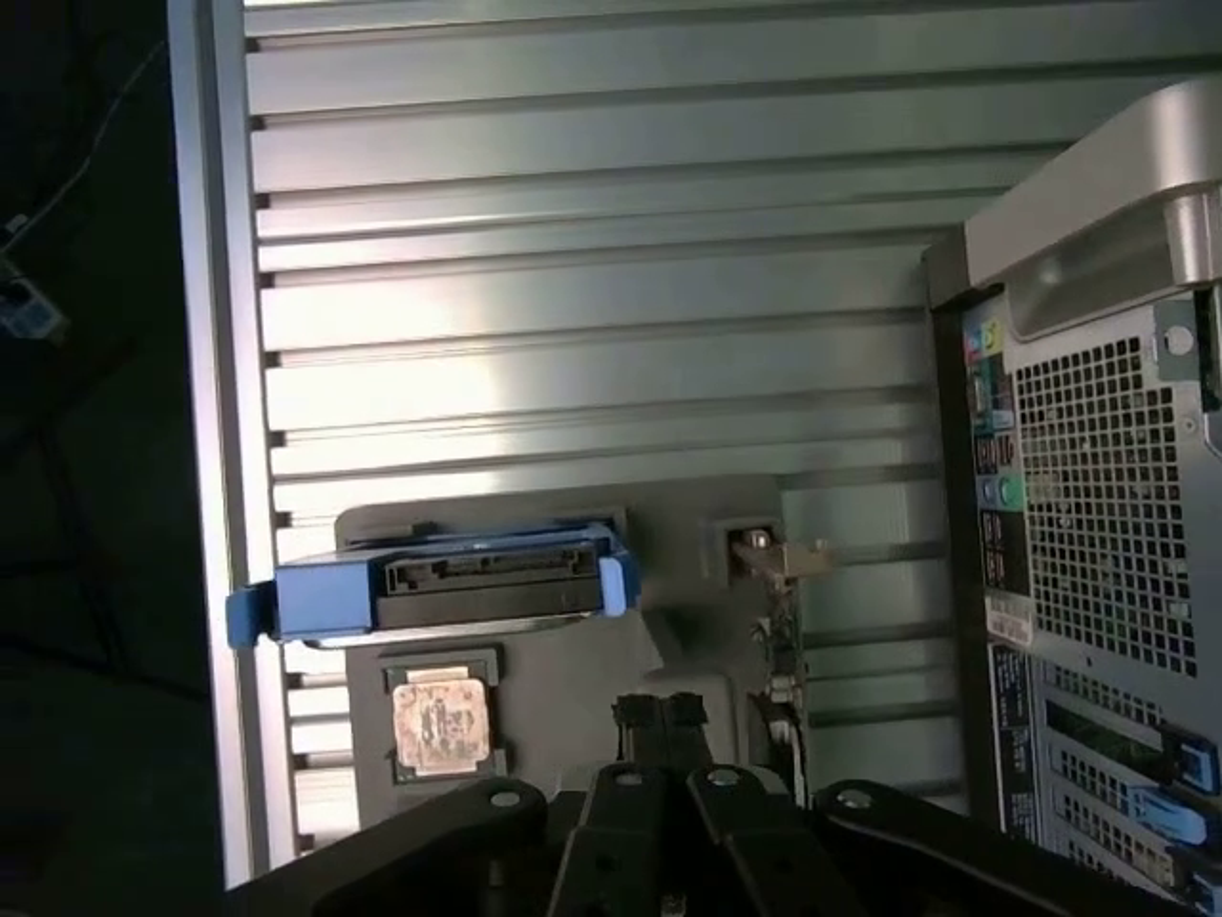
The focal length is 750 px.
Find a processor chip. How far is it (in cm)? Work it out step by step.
Location: (443, 736)
Edges: (437, 678), (446, 775)
Span in the image = sqrt((446 - 437)^2 + (775 - 678)^2) = 97 px
Actual span: about 4.6 cm
Distance = focal length * actual span / span in the image = 750 * 4.6 / 97 = 35.6 cm
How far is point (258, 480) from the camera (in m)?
0.372
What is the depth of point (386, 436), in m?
0.373
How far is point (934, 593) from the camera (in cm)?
37.5
